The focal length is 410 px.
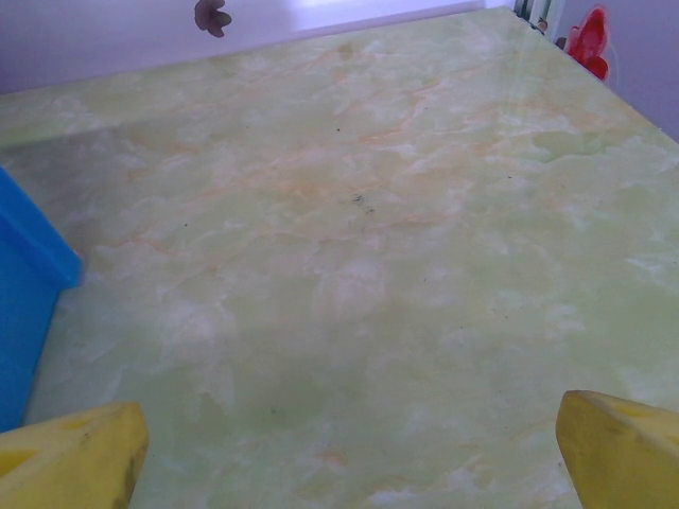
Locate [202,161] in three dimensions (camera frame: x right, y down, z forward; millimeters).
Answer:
(-90, -60, 263)

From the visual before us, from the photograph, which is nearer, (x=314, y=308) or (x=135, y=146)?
(x=314, y=308)

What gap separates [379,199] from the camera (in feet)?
0.743

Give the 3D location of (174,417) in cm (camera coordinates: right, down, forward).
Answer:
(-6.5, 6.3, 15.8)

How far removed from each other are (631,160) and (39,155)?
0.378 meters

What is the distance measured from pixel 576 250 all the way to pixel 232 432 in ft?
0.558

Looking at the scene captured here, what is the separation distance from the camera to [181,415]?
159 mm

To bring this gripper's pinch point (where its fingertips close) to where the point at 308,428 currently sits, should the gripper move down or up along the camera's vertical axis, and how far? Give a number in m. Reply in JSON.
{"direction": "down", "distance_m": 0.028}

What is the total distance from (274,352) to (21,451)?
4.17 inches

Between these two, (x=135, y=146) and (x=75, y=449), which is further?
(x=135, y=146)

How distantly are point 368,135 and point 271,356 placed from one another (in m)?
0.160

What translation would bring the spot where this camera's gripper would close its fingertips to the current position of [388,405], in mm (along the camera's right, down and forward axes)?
(16, 20, 62)

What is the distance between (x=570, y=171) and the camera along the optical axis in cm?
22.8

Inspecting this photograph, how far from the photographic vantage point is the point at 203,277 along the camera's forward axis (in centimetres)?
20.2

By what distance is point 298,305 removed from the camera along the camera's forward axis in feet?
0.613

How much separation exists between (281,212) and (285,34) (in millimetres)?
256

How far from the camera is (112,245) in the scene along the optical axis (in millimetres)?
221

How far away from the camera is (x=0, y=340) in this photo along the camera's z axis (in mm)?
160

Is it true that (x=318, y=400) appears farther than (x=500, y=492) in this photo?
Yes

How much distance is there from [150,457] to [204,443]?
0.020 m

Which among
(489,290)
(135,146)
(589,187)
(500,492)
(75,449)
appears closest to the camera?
(75,449)

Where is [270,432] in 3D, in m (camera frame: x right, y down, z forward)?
(-0.027, 0.065, 0.152)

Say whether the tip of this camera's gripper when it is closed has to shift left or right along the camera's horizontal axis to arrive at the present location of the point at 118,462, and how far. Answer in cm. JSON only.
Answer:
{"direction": "left", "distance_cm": 4.8}

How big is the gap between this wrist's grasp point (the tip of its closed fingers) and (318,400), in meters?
0.069

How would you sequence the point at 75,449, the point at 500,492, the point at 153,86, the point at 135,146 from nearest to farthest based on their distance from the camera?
the point at 75,449, the point at 500,492, the point at 135,146, the point at 153,86

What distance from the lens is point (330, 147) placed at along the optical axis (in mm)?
261

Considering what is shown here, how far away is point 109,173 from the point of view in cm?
26.4
